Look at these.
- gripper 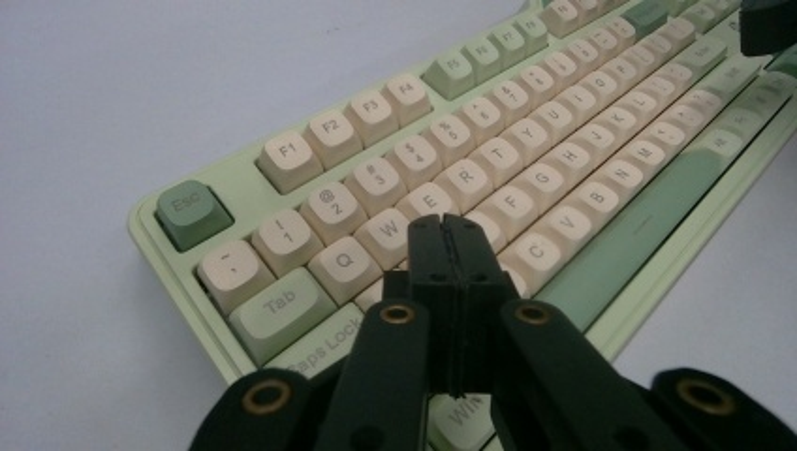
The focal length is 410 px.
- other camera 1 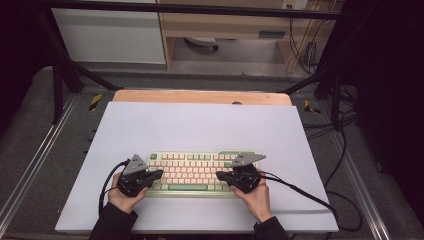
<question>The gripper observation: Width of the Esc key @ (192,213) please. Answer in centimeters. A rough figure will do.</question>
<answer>around 2cm</answer>
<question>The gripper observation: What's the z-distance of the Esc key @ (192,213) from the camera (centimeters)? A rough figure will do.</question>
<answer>around 13cm</answer>
